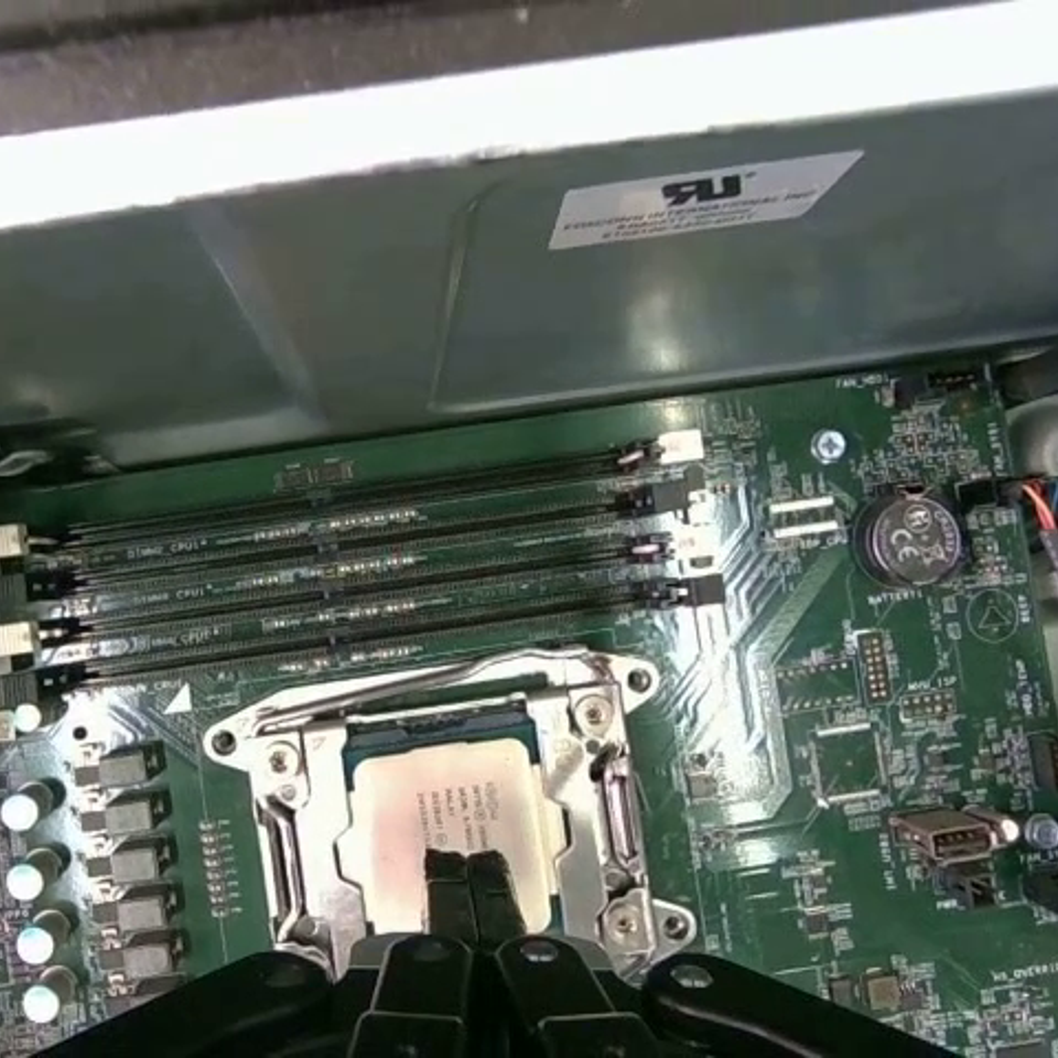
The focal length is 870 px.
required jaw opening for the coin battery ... 1 inch
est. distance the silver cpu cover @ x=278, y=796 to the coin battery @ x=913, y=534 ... 6 inches
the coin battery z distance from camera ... 8 inches
